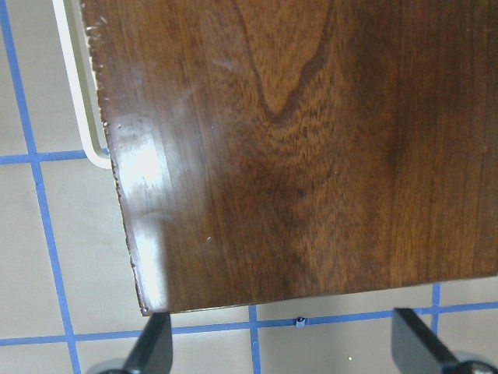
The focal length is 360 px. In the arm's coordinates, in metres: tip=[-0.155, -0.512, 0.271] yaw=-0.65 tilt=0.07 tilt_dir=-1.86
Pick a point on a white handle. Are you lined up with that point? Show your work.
White handle: pixel (64, 15)
Going straight down, the gripper lands at: (268, 260)
Offset right in the picture ≈ -0.134 m
Offset up in the picture ≈ 0.161 m
Picture right, in the arm's axes = (cos(yaw), sin(yaw)) = (cos(-0.65), sin(-0.65)) = (0.796, -0.605)
Picture up, in the arm's axes = (-sin(yaw), cos(yaw)) = (0.605, 0.796)
Move = offset right × picture right + offset up × picture up = -0.134 × (0.796, -0.605) + 0.161 × (0.605, 0.796) = (-0.009, 0.209) m
New position = tip + move = (-0.155, -0.512) + (-0.009, 0.209) = (-0.164, -0.303) m
Distance to move = √((-0.009)² + 0.209²) = 0.209 m
Lined up (within 0.02 m)? 0.209 ≥ 0.02, so no
